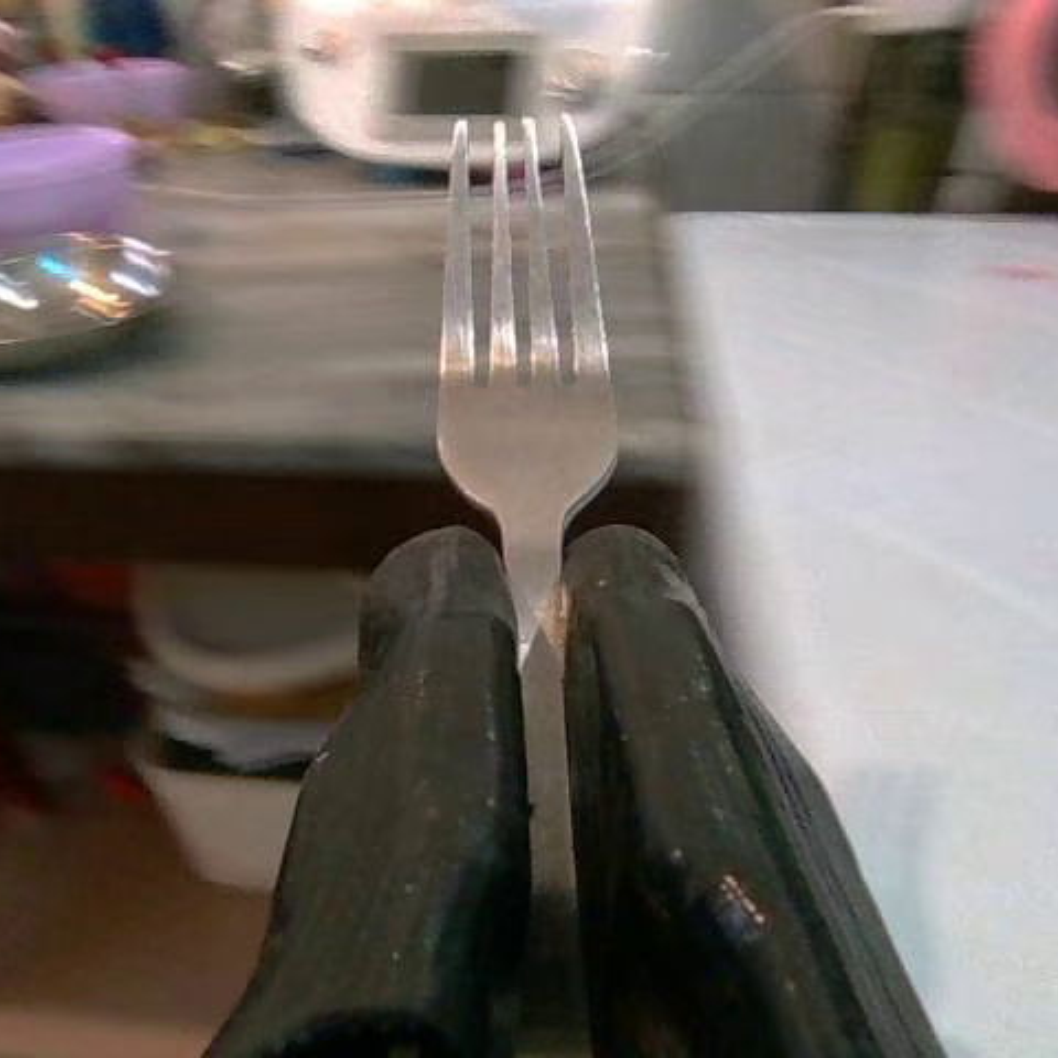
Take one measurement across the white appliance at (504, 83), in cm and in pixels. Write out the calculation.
Physical size ≈ 27.8 cm
Edge pixels: (285, 83), (638, 83)
Size in pixels = 638 - 285 = 353 px
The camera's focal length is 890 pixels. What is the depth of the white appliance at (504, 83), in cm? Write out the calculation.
Depth = focal length × physical size / size in pixels = 890 × 27.8 / 353 = 70.1 cm
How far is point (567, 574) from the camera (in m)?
0.093
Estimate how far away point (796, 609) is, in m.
0.252
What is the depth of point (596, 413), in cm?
12.0
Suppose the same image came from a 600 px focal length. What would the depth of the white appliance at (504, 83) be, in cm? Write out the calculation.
Depth = focal length × physical size / size in pixels = 600 × 27.8 / 353 = 47.3 cm
